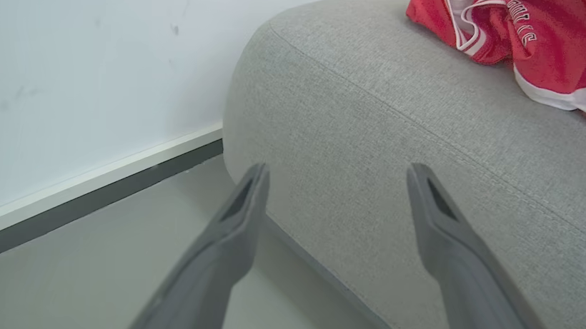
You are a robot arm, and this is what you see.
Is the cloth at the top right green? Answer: No, it's red and white.
What's the range from the camera to the clothing near (549,33) in centimetres? Answer: Approximately 27.8 cm
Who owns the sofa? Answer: Can't tell from the photo.
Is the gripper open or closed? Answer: Open.
